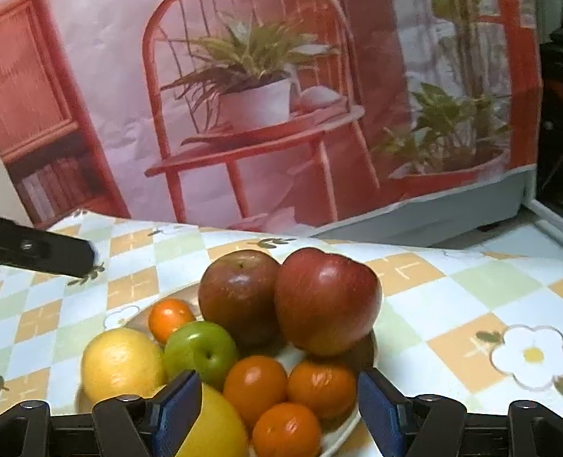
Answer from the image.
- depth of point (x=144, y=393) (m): 0.234
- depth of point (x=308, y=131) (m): 0.886
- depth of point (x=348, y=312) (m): 0.218
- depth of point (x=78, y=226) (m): 0.593
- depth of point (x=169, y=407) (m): 0.097
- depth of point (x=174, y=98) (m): 0.794
